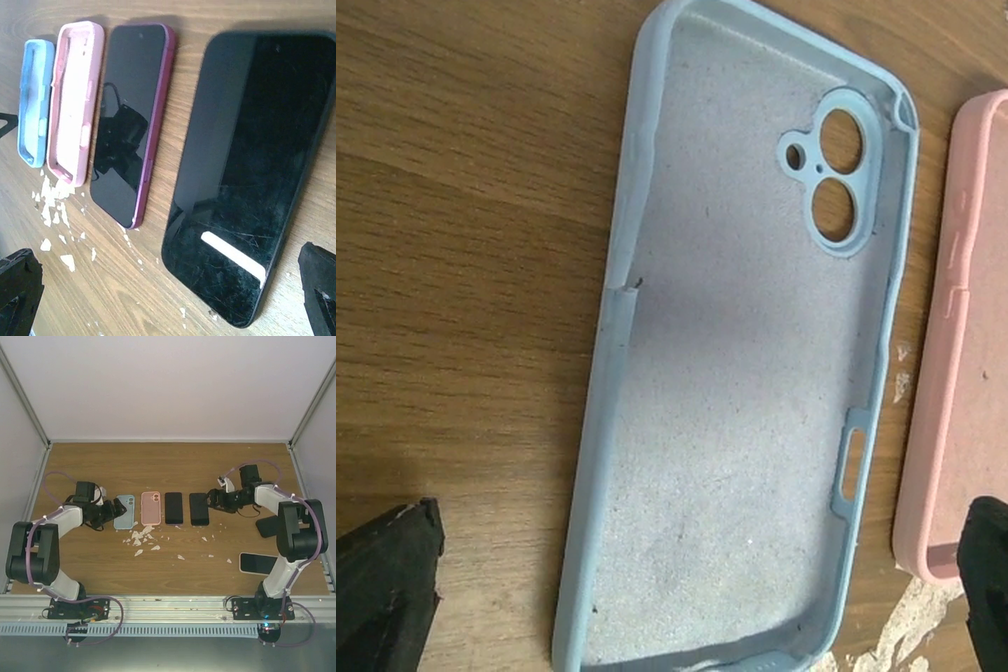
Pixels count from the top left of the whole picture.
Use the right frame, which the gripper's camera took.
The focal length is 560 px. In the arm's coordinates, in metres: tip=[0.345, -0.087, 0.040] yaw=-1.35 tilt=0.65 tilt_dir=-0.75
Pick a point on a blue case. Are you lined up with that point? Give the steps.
Blue case: at (724, 374)
Spot straight below the gripper: (630, 490)
Gap right in the picture ≈ 0.023 m
Gap up in the picture ≈ 0.022 m
Picture right, in the arm's axes = (cos(yaw), sin(yaw)) = (cos(-1.35), sin(-1.35)) = (0.219, -0.976)
Picture up, in the arm's axes = (-sin(yaw), cos(yaw)) = (0.976, 0.219)
Move = gap right × picture right + gap up × picture up = 0.023 × (0.219, -0.976) + 0.022 × (0.976, 0.219) = (0.027, -0.018) m
Goal = tip + move = (0.345, -0.087) + (0.027, -0.018) = (0.372, -0.105) m
Length of the move = √(0.027² + (-0.018)²) = 0.032 m
Lined up (within 0.02 m)? 0.032 ≥ 0.02, so no
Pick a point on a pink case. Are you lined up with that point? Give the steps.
Pink case: at (1001, 345)
Spot straight below the gripper: (630, 490)
Gap right in the picture ≈ 0.136 m
Gap up in the picture ≈ 0.021 m
Picture right, in the arm's axes = (cos(yaw), sin(yaw)) = (cos(-1.35), sin(-1.35)) = (0.219, -0.976)
Picture up, in the arm's axes = (-sin(yaw), cos(yaw)) = (0.976, 0.219)
Move = gap right × picture right + gap up × picture up = 0.136 × (0.219, -0.976) + 0.021 × (0.976, 0.219) = (0.050, -0.128) m
Goal = tip + move = (0.345, -0.087) + (0.050, -0.128) = (0.395, -0.215) m
Length of the move = √(0.050² + (-0.128)²) = 0.137 m
Lined up (within 0.02 m)? 0.137 ≥ 0.02, so no
